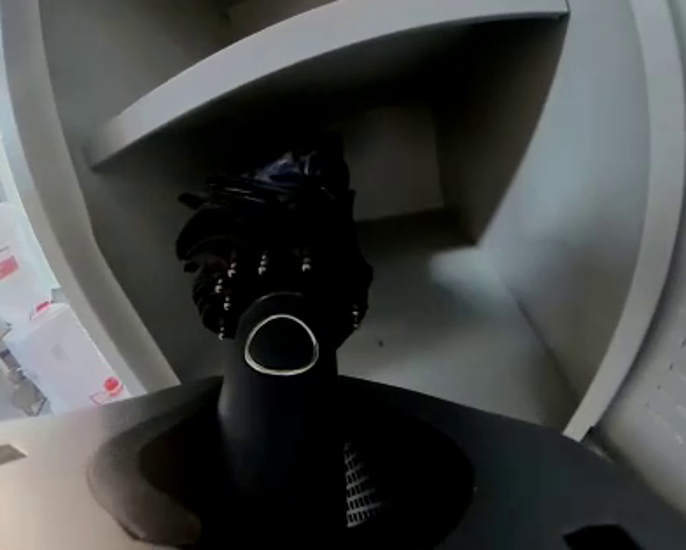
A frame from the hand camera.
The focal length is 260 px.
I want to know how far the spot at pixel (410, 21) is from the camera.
3.1 in.

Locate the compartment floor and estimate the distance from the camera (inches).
(478, 305), 9.3 in

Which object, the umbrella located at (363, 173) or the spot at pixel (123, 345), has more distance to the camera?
Not visible.

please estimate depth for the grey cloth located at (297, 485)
Not in the image.

